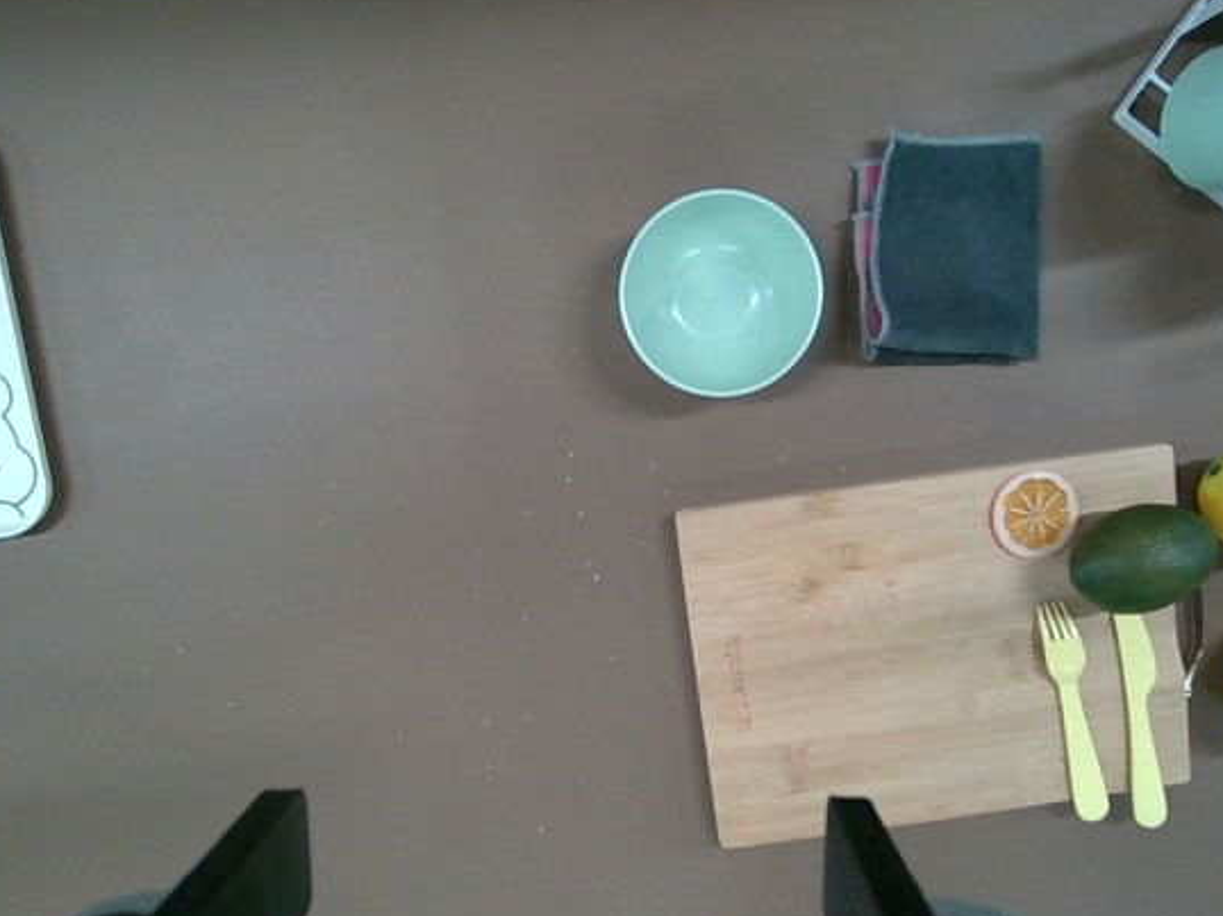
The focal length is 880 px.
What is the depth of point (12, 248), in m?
0.562
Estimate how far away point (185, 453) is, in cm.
58.0
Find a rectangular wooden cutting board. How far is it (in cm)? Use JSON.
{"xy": [926, 642], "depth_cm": 58.9}
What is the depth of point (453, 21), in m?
0.546
